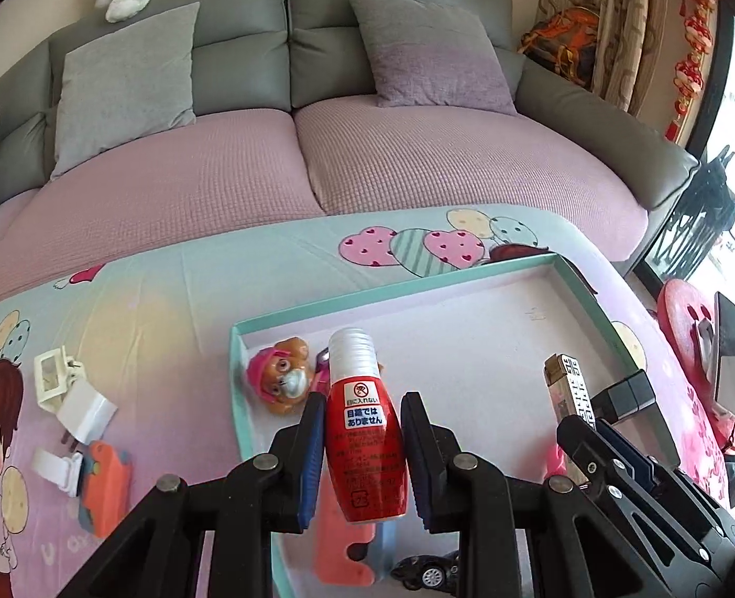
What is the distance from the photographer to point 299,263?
0.946 feet

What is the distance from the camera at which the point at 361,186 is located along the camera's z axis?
0.424 metres

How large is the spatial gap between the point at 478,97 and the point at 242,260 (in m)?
0.739

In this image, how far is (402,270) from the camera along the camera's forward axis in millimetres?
285

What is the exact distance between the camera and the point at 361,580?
0.118 m

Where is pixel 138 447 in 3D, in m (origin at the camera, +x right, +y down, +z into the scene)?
(-0.164, 0.103, 0.169)

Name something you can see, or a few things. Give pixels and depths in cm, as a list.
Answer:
- tray (467, 334): 24.1 cm
- cartoon-print cloth (152, 294): 25.3 cm

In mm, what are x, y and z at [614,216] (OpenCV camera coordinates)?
(529, -187, 526)

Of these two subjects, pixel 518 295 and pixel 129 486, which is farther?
pixel 518 295

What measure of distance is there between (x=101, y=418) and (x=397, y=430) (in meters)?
0.221

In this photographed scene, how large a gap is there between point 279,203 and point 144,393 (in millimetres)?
282

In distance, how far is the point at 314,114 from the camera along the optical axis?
668 mm

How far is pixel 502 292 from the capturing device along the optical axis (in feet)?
0.890

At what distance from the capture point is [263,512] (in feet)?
0.191

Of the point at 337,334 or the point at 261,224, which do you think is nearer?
the point at 337,334

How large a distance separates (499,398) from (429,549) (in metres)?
0.115

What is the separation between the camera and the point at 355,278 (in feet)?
0.909

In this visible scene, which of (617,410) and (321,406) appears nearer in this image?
(321,406)
